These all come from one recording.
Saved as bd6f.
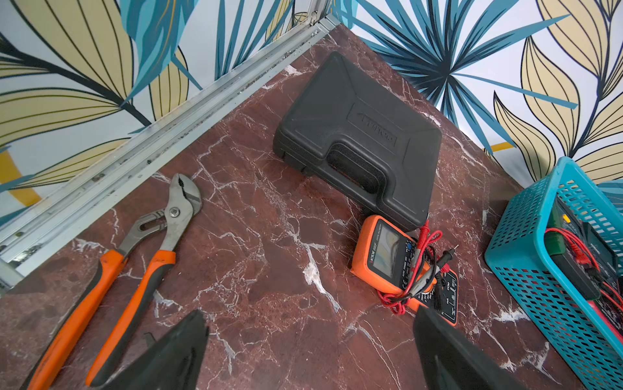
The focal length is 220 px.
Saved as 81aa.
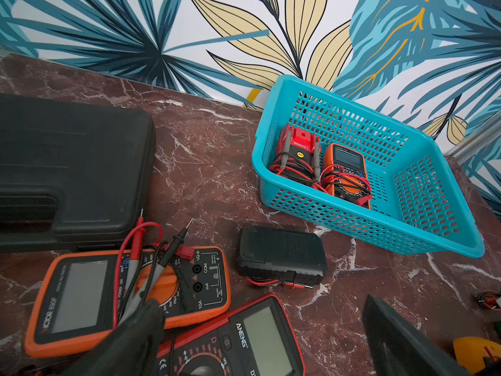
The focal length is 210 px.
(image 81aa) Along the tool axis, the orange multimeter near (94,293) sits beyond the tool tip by 2.9 inches.
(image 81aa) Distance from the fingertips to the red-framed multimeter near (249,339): 6.4 inches.
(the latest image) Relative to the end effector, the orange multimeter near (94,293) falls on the left.
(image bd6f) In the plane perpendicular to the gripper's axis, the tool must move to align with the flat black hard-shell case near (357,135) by 2.5 inches to the right and 0.8 inches up.
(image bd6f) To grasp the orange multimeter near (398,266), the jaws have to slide right.
